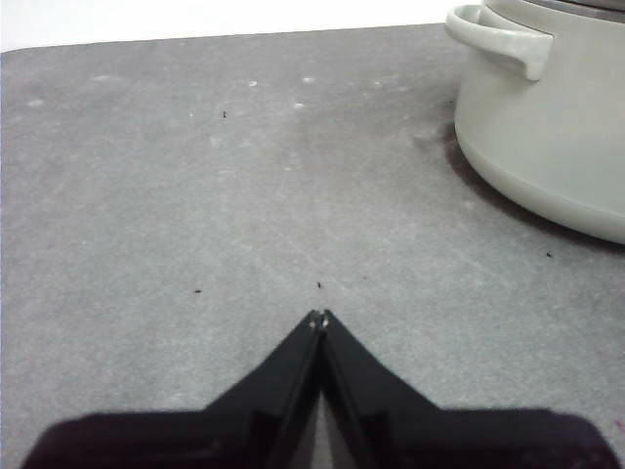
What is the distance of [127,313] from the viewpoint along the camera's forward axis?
0.255m

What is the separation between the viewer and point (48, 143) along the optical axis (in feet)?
1.358

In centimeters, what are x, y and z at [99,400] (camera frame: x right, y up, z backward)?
(-10.6, -7.9, -21.4)

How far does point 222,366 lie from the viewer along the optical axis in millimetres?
227

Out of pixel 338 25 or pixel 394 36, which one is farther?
pixel 338 25

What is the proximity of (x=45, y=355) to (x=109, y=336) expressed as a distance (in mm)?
32

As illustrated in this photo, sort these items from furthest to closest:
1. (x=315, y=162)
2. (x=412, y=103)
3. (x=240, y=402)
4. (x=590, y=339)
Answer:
(x=412, y=103) → (x=315, y=162) → (x=590, y=339) → (x=240, y=402)

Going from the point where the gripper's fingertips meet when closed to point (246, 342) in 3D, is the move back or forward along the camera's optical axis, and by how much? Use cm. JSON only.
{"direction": "forward", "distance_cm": 10.5}

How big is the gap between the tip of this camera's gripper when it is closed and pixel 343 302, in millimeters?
126

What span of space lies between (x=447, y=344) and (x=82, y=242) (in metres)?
0.245

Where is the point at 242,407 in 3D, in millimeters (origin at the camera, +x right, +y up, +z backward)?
(-14, -30, -78)

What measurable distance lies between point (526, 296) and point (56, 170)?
37.3 centimetres

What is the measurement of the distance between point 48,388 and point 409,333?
185 mm

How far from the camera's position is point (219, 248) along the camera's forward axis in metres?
0.297

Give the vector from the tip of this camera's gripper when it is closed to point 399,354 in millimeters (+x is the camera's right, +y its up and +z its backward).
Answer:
(42, -35, -98)

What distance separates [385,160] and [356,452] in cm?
32.3

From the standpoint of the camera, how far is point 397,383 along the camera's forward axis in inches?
3.43

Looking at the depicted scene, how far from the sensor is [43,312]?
0.257 metres

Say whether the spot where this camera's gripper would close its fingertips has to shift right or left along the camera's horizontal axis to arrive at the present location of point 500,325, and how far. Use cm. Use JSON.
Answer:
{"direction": "right", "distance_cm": 9.9}

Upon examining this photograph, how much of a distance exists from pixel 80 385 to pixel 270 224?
0.151m

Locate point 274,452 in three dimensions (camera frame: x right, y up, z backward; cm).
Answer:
(-0.7, -3.4, -6.9)

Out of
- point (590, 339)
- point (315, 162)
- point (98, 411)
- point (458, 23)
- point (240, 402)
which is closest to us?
point (240, 402)

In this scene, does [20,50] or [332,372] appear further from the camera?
[20,50]

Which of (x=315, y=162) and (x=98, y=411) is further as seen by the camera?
(x=315, y=162)

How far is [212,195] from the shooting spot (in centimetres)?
34.4

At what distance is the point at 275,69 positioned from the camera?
553 millimetres

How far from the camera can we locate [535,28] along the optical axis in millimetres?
247
